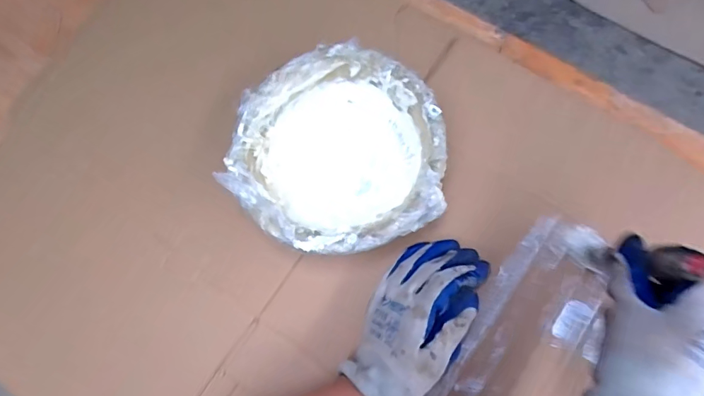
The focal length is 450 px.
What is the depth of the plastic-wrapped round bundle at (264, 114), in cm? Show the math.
Edges: (211, 174), (445, 174)
Actual span ≈ 22.6 cm
Span in pixels = 445 − 211 = 234 px
Depth = focal length × actual span ÷ span in pixels = 450 × 22.6 ÷ 234 = 43.5 cm
